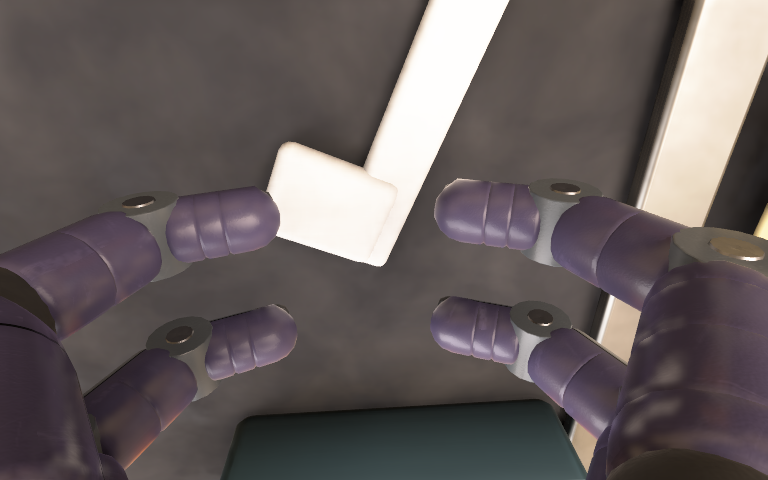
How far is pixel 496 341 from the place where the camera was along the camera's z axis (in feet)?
0.43

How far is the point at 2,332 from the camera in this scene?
2.41 inches

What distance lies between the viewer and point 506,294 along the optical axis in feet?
0.65

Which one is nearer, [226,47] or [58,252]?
[58,252]

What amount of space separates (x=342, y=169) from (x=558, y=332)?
0.09 m

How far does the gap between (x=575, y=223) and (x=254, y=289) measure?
14.2 cm

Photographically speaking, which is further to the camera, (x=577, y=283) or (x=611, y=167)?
(x=577, y=283)

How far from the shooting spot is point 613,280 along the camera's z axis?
3.68 inches

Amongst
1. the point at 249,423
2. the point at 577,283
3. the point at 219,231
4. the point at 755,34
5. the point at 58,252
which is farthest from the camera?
the point at 249,423

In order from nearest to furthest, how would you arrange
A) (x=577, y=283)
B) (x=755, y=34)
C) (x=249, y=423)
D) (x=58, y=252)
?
1. (x=58, y=252)
2. (x=755, y=34)
3. (x=577, y=283)
4. (x=249, y=423)

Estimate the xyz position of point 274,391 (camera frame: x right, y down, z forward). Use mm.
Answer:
(-59, 82, 220)

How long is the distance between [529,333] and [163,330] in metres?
0.12

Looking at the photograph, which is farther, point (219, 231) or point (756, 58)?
point (756, 58)

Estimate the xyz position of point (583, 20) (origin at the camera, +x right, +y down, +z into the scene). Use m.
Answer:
(0.071, -0.078, 0.145)

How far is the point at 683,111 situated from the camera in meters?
0.15

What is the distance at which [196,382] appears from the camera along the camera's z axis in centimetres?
12.3

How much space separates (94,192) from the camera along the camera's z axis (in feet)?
0.54

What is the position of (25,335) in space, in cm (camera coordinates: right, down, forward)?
(-5.5, 1.5, 6.3)

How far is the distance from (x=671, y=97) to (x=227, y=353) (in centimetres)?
18.0

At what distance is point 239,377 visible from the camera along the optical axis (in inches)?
8.42

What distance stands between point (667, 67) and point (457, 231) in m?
0.11

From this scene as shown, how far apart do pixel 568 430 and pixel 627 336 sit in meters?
0.07

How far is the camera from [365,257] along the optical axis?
0.571 feet
